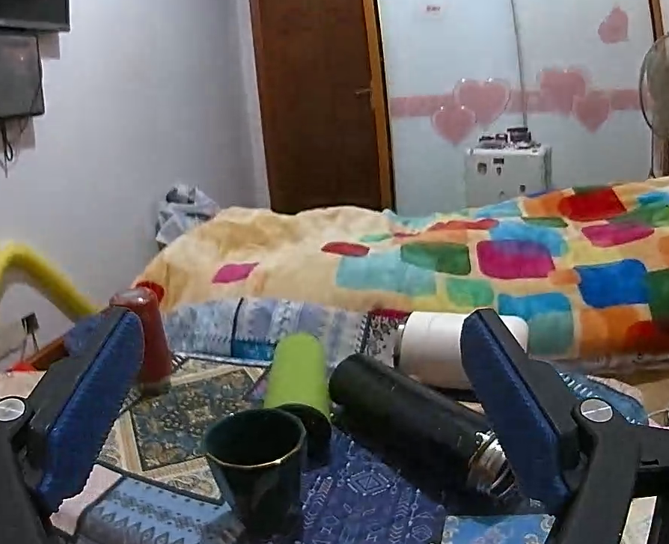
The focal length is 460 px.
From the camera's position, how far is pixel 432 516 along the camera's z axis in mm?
331

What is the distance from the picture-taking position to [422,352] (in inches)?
18.80

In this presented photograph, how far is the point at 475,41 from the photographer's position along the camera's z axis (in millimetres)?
2003

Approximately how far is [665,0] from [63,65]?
2.771 meters

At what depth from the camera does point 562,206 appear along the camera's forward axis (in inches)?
44.47

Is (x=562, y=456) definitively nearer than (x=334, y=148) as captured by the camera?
Yes

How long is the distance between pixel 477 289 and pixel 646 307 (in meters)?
0.335

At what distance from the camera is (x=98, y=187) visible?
169.9 centimetres

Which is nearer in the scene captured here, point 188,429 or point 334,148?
point 188,429

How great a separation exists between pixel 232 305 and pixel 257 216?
39.9 cm

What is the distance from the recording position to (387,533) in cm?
31.9

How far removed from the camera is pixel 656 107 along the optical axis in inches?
55.86

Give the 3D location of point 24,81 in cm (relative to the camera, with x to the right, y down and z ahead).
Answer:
(-102.3, -59.3, 117.8)

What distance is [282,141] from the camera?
307.2cm

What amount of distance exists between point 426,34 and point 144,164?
1.527 m

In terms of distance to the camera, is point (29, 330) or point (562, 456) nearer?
point (562, 456)

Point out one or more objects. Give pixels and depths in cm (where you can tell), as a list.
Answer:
- black flask (411, 411): 38.6 cm
- multicoloured blanket (523, 269): 88.0 cm
- red bottle (153, 337)
- green tube (298, 370): 46.5 cm
- dark cup (257, 471): 28.5 cm
- white flask (433, 344): 47.5 cm

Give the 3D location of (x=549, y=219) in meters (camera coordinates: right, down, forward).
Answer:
(0.546, -0.115, 1.080)
